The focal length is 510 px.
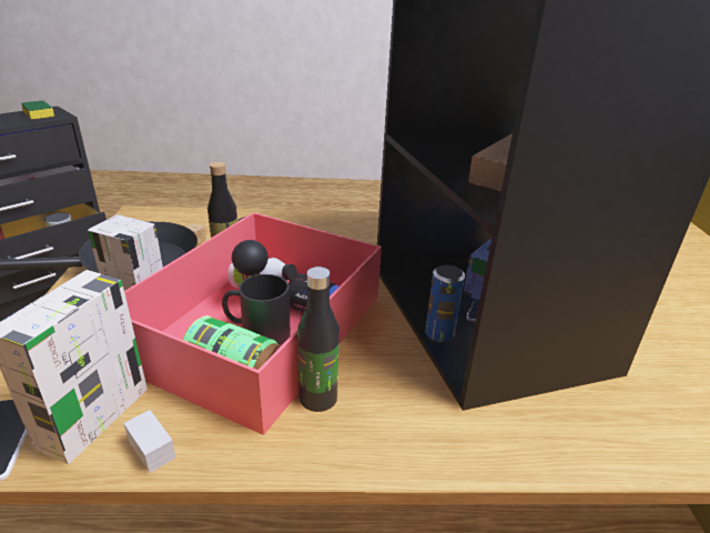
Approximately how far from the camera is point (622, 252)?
716 millimetres

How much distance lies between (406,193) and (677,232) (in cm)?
48.9

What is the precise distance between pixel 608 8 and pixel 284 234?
71.7 centimetres

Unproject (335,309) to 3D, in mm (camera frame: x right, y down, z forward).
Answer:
(-33, 72, 860)

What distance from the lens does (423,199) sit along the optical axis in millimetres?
1070

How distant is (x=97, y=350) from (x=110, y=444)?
139 millimetres

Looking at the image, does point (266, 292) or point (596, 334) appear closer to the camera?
point (596, 334)

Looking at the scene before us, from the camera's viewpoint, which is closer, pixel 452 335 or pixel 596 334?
pixel 596 334

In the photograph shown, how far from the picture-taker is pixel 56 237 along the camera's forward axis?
5.827 feet

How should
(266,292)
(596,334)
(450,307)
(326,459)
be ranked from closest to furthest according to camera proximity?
1. (326,459)
2. (596,334)
3. (450,307)
4. (266,292)

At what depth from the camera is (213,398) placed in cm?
75.4

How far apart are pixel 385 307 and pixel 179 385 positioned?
420 millimetres

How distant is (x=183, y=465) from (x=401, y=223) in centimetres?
62.6

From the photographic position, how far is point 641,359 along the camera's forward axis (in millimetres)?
914

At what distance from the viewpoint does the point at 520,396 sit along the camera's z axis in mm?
818

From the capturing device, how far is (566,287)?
0.718m

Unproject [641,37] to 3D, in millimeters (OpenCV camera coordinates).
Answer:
(309, -247, 552)

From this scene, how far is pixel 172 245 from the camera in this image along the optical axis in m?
1.194

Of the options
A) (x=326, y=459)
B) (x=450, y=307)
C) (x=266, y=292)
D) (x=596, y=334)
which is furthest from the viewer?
(x=266, y=292)

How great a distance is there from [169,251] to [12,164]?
0.950 meters

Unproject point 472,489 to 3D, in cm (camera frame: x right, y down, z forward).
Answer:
(15.5, 29.4, 67.6)

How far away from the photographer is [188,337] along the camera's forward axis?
2.617 feet
